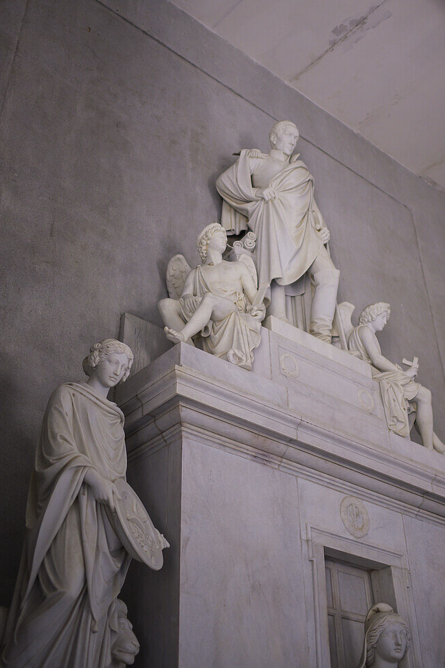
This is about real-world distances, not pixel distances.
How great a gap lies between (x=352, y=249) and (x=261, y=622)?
5.42m

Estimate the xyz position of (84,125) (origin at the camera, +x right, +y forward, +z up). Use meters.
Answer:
(-1.25, 6.88, 1.89)

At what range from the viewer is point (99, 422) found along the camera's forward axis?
177 inches

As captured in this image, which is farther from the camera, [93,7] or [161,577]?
[93,7]

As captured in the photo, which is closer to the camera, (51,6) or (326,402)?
(326,402)

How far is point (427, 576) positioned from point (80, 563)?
299cm

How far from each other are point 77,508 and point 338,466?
2.09m

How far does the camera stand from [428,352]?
9129 mm

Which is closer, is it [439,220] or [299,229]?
[299,229]

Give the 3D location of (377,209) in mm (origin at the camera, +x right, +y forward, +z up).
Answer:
(2018, 9907, 1625)

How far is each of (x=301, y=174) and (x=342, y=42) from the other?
2927 millimetres

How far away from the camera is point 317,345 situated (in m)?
6.24

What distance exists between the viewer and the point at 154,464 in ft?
15.7

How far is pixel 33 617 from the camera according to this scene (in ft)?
12.3

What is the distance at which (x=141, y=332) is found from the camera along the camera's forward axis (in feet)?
19.9

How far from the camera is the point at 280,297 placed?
267 inches

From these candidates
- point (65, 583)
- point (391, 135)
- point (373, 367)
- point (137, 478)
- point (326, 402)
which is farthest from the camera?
point (391, 135)

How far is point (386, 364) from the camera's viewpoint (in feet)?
23.1

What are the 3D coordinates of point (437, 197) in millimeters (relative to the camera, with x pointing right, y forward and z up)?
(3201, 11300, 2027)

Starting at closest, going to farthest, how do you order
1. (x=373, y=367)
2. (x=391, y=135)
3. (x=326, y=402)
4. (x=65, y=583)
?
1. (x=65, y=583)
2. (x=326, y=402)
3. (x=373, y=367)
4. (x=391, y=135)

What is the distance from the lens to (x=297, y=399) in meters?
5.57

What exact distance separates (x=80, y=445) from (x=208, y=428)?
2.75ft

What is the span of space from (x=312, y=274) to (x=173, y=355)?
105 inches
